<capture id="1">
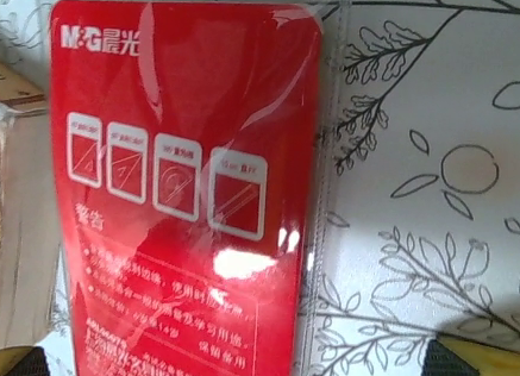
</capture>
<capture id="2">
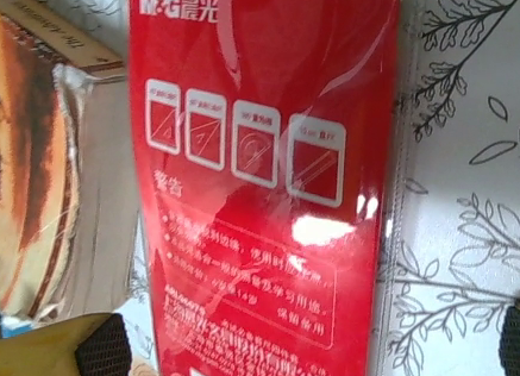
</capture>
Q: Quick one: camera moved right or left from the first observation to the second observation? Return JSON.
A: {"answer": "left"}
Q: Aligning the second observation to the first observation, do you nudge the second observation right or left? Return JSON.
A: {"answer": "left"}
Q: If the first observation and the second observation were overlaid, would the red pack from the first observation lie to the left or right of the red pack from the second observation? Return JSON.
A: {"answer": "left"}
